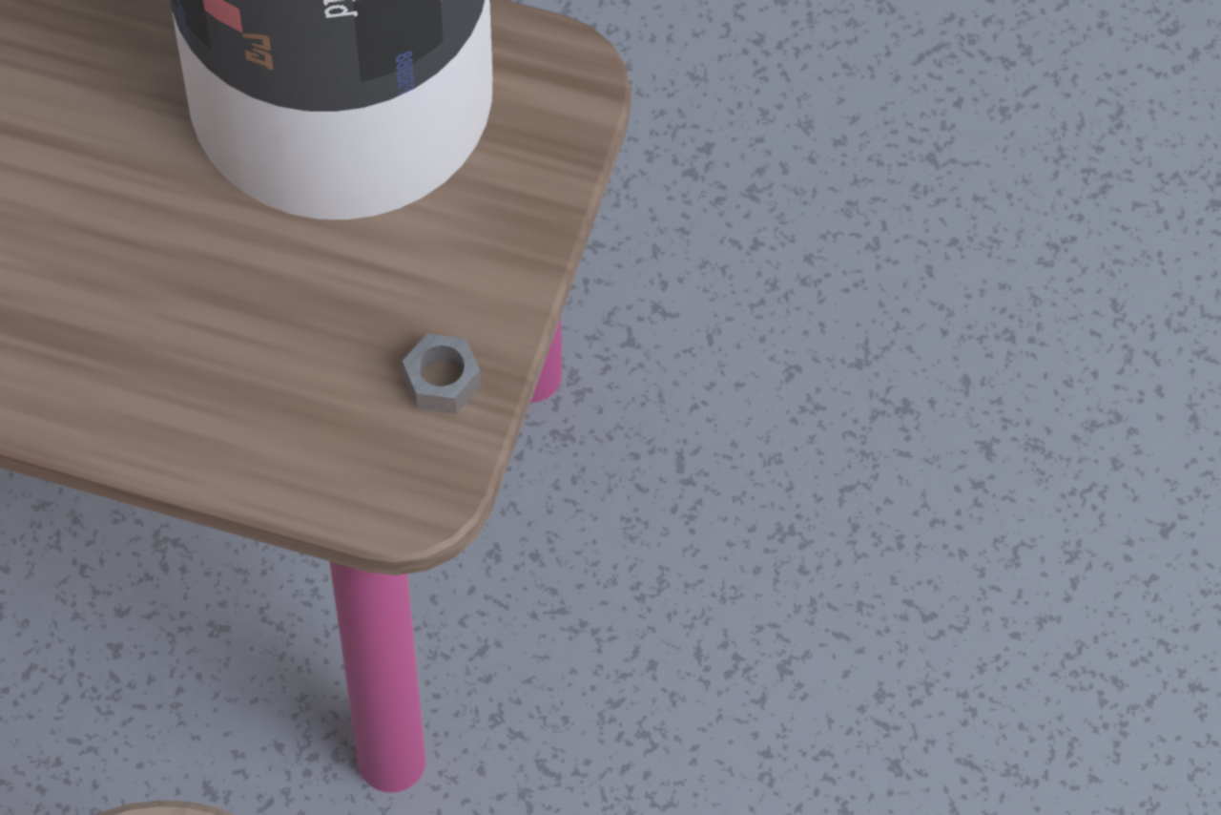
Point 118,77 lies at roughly 74 cm from the camera.
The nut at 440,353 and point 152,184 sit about 7 cm from each other.
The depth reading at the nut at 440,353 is 71 cm.
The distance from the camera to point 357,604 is 73 cm.
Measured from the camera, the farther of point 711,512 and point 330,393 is point 711,512.
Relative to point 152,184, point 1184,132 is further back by 17 cm.
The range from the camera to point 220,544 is 85 cm.
